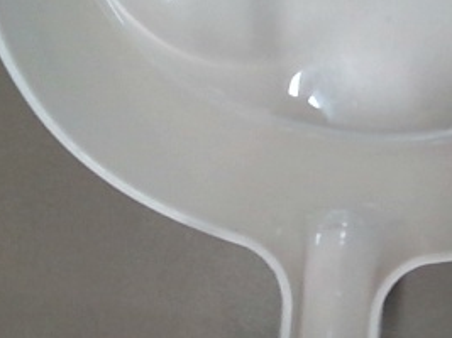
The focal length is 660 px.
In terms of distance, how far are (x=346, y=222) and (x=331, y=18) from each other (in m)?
0.07

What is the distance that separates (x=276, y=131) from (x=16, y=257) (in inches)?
5.06

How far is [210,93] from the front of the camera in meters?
0.23

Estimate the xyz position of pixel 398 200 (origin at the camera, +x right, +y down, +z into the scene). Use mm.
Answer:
(55, 10, 203)

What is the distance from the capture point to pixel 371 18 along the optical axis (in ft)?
0.70

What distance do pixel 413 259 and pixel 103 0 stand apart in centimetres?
13.2

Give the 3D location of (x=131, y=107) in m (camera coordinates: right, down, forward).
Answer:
(-0.029, -0.020, 0.216)

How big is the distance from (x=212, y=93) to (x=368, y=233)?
77 millimetres

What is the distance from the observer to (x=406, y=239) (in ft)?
0.62

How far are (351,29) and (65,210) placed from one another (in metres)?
0.14

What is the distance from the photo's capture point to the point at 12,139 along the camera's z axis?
26.6 centimetres

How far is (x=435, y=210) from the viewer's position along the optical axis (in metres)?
0.20

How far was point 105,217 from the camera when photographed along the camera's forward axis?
272mm

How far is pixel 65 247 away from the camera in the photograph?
11.14 inches

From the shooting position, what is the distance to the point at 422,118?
8.72 inches

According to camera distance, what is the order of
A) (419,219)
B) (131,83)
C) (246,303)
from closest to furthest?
(419,219), (131,83), (246,303)

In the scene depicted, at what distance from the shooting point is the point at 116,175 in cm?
18.9

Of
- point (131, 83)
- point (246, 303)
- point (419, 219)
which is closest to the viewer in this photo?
point (419, 219)

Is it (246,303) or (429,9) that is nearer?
(429,9)

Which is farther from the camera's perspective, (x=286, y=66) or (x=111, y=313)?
(x=111, y=313)

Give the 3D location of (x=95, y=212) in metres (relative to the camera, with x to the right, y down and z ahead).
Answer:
(-0.050, 0.017, 0.273)

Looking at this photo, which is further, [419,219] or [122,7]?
[122,7]
